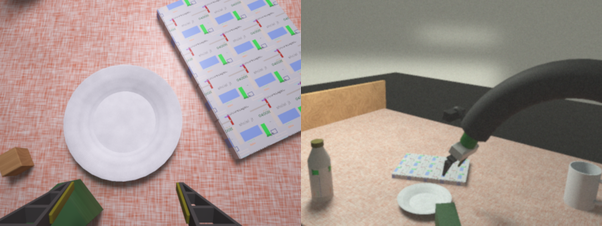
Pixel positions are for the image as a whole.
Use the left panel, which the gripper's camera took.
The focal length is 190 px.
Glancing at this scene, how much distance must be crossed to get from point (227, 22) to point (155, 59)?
0.355 feet

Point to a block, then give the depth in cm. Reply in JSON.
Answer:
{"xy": [73, 214], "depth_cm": 16.4}

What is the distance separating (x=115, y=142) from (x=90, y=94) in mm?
69

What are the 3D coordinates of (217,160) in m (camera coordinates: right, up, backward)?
(0.080, -0.057, -0.226)

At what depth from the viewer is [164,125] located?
0.228m

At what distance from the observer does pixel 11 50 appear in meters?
0.272

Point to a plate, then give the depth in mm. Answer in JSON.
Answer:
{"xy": [123, 122], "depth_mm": 237}

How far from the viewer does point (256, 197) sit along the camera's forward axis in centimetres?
21.5

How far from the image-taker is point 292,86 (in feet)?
0.767

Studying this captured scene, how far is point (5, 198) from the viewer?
0.219 m

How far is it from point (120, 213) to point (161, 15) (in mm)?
260

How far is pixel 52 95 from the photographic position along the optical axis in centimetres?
25.3

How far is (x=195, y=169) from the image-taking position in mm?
224

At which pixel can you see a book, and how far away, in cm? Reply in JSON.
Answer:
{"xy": [245, 64], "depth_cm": 24.3}

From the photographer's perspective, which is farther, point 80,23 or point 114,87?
point 80,23

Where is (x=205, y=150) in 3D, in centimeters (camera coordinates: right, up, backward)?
(6.8, -4.6, -23.0)

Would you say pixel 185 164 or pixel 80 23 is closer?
pixel 185 164

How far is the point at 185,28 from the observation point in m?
0.259

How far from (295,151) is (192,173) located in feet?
0.416
